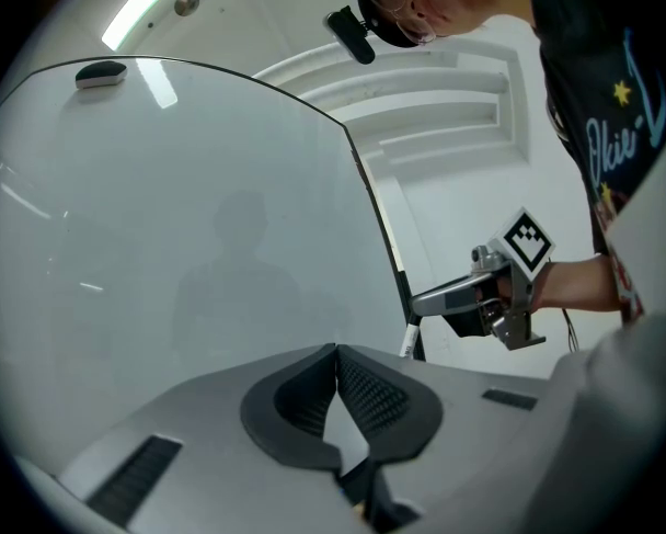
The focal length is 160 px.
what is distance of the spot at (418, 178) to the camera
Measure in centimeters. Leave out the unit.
72.7
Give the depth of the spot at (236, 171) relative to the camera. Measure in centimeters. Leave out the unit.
20.1
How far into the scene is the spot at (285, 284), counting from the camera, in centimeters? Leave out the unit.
20.5
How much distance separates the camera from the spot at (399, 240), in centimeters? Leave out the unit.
66.9
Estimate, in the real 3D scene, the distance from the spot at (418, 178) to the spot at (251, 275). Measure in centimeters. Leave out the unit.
89.6
